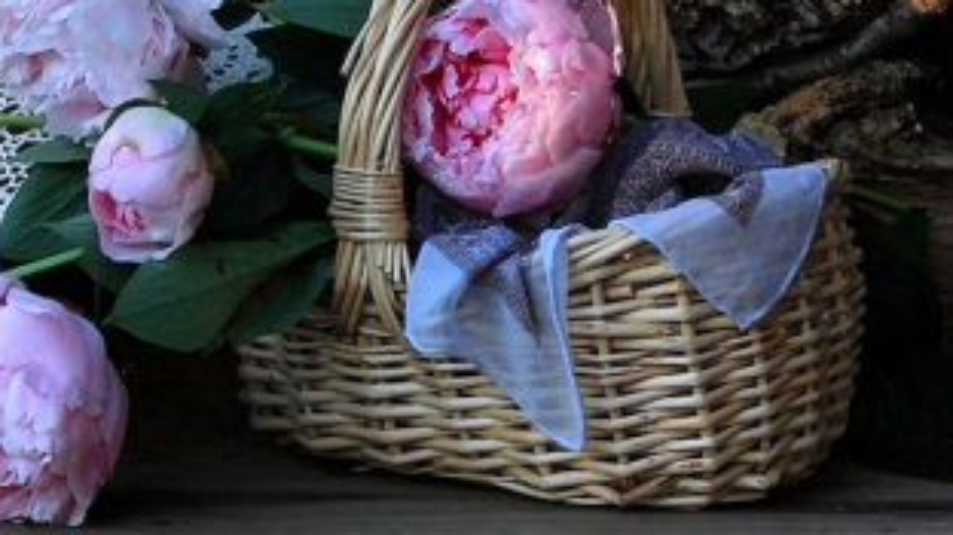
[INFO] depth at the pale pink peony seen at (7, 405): 4.3 ft
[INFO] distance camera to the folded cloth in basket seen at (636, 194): 4.5 ft
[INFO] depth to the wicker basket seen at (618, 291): 4.4 ft
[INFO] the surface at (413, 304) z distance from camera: 4.4 ft
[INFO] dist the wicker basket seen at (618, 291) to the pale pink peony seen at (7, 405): 1.0 ft
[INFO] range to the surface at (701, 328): 4.4 ft
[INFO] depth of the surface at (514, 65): 4.5 ft
